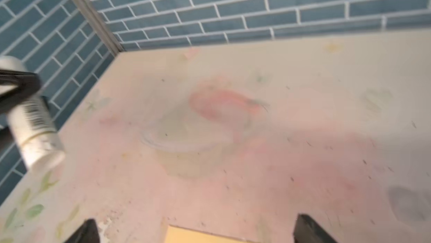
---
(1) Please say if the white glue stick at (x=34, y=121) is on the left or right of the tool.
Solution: left
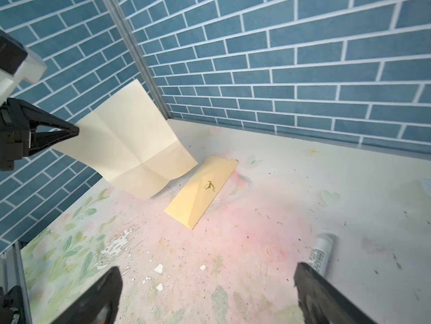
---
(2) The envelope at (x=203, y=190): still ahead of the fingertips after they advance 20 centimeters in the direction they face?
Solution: yes
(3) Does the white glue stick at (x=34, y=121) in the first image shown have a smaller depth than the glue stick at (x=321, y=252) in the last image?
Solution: yes
